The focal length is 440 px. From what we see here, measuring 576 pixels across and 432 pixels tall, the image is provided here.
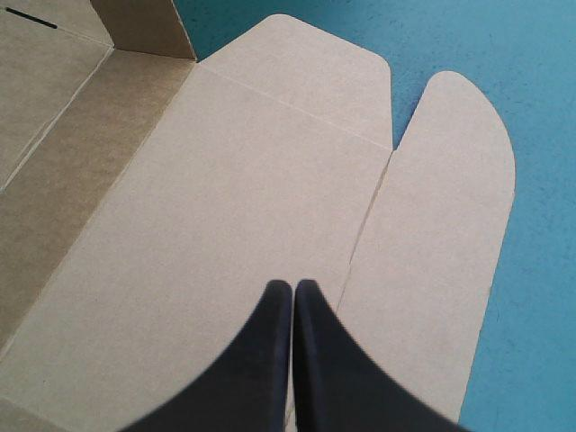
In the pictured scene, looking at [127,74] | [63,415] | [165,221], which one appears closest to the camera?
[63,415]

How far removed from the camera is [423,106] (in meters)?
0.394

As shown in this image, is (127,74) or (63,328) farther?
(127,74)

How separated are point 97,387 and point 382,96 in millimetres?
315

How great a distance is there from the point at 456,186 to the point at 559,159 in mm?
93

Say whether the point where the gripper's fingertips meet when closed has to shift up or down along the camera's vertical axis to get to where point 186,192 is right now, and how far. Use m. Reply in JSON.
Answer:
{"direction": "up", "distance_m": 0.034}

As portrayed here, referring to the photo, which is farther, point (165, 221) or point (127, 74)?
point (127, 74)

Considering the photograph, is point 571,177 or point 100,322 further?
point 571,177

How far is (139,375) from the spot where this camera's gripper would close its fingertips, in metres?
0.213

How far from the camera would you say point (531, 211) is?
1.159 feet

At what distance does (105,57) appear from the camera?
0.409 m

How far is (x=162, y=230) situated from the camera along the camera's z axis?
0.334m

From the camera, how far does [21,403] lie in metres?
0.282

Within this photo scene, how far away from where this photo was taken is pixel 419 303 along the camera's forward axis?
1.051ft

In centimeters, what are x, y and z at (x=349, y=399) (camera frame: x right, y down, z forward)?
(1.0, 3.1, 6.8)

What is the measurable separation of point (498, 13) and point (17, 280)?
1.581 feet

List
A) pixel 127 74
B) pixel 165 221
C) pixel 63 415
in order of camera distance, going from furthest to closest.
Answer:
pixel 127 74 > pixel 165 221 > pixel 63 415

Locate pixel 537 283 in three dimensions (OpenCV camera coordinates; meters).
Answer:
(0.184, 0.065, 0.329)

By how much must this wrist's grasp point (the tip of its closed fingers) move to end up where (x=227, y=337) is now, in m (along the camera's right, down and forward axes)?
(-0.042, 0.064, 0.180)

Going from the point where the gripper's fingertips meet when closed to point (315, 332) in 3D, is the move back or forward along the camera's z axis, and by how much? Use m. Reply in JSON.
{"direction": "back", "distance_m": 0.032}

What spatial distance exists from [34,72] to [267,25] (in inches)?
8.47

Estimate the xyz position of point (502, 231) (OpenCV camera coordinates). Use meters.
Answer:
(0.166, 0.029, 0.345)

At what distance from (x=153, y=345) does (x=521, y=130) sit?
341 millimetres

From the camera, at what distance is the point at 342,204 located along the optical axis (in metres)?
0.351

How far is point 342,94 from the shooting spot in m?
0.399

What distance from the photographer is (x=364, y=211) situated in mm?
350

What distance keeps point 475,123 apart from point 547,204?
0.288ft
